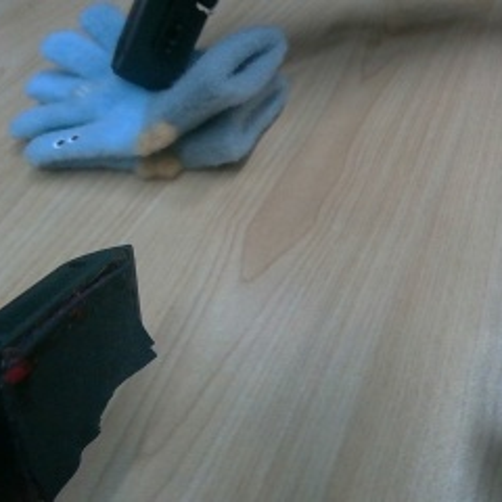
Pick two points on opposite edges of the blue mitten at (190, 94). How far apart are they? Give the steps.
Real span ≈ 12.1 cm
Edge pixels: (29, 82), (284, 102)
Span in the image = √((284 − 29)² + (102 − 82)²) = 256 px
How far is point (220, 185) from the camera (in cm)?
18.3
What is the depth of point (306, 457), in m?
0.113
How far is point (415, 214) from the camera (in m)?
0.162
